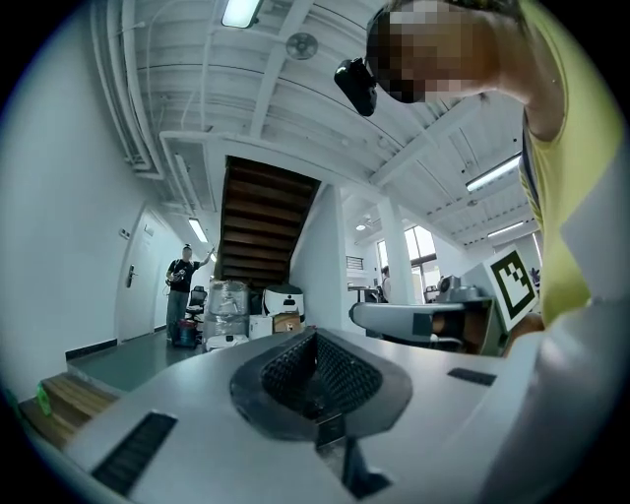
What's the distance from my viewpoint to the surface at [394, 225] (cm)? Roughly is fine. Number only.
197
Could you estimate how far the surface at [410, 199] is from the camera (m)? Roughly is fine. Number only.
2.45
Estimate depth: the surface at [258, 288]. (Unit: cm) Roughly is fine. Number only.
298
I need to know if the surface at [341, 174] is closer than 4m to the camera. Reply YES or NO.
YES
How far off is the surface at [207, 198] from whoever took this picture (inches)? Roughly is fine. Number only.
93
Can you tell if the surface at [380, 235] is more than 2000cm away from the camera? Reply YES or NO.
NO
